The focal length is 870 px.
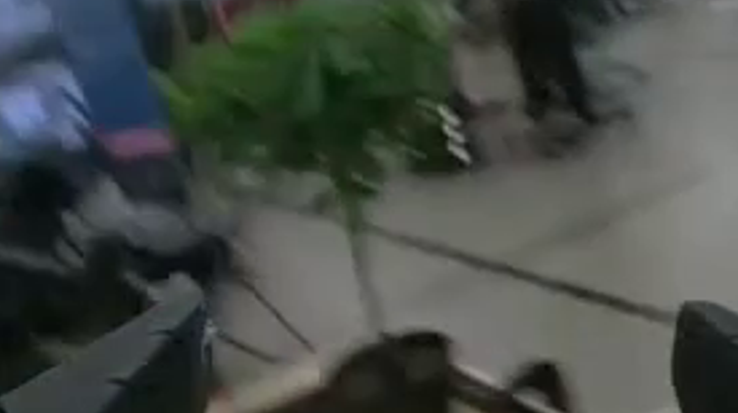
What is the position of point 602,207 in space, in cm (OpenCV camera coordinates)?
(106.8, 0.5, 399.2)

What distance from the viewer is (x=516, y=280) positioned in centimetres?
351.3

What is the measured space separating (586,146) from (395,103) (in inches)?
180.38

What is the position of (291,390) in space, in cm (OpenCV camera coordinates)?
(-8.8, 20.7, 98.9)

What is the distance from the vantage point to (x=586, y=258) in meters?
3.530

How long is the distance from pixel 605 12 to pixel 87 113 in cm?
526.4

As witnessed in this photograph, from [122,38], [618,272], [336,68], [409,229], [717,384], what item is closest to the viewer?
[717,384]

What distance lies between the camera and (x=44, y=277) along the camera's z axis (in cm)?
61.1

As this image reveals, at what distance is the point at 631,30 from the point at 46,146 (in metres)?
5.307

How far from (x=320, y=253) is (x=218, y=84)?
12.430 ft

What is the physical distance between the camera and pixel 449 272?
148.57 inches

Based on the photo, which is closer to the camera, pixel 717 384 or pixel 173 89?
pixel 717 384

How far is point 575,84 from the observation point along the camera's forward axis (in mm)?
5283

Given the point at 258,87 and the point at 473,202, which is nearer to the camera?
the point at 258,87

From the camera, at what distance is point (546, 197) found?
438.8 centimetres

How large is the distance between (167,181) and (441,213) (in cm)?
351.0

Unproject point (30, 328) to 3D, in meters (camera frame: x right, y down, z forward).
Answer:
(-0.241, 0.087, 0.618)

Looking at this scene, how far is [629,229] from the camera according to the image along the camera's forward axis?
12.134 ft

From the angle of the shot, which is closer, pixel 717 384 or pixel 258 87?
pixel 717 384

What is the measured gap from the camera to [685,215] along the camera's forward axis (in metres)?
3.663

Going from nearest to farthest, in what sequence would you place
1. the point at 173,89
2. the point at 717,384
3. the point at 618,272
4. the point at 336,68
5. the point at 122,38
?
1. the point at 717,384
2. the point at 336,68
3. the point at 173,89
4. the point at 122,38
5. the point at 618,272

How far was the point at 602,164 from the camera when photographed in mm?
4638

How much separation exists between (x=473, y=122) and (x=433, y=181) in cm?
84.9
